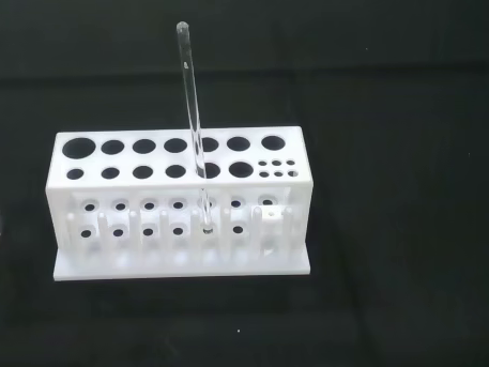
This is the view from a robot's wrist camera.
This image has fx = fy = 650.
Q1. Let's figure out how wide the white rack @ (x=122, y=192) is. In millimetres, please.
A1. 132 mm

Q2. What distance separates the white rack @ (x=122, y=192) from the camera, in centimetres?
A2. 55.9 cm

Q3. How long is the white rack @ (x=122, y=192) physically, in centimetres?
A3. 22.6 cm

